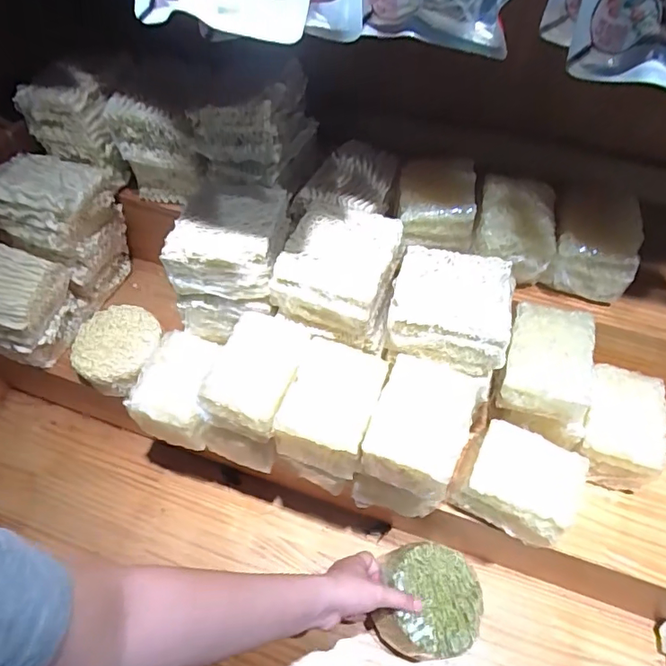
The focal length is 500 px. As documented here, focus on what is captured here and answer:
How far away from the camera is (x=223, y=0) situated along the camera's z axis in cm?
31.6

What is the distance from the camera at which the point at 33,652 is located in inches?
9.94

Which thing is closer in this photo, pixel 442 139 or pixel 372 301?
pixel 372 301

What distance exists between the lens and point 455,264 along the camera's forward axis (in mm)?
542

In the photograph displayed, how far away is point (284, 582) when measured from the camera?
18.23 inches

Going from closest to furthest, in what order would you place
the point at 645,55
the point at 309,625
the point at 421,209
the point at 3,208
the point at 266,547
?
the point at 645,55, the point at 309,625, the point at 421,209, the point at 3,208, the point at 266,547

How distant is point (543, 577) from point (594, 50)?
2.006 feet

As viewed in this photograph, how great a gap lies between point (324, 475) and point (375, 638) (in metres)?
0.243

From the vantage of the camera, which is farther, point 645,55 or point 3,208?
point 3,208

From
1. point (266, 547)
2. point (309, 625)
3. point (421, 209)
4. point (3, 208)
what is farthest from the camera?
point (266, 547)

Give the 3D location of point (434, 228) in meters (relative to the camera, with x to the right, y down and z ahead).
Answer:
(0.117, -0.120, 0.574)

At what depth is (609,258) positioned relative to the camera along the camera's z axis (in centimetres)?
53.9

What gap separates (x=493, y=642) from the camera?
2.036 feet

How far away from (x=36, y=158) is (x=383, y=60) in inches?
18.22

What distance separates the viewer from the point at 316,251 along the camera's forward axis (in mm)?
533

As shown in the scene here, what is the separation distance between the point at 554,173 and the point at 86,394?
0.814m

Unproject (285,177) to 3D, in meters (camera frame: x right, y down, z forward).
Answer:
(-0.061, -0.201, 0.646)

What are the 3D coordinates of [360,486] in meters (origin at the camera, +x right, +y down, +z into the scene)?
(0.031, 0.176, 0.571)

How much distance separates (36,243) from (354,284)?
0.428 meters

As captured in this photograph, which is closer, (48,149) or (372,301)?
(372,301)

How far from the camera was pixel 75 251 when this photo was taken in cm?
64.9

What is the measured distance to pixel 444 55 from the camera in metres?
0.556

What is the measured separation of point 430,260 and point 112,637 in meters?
0.432
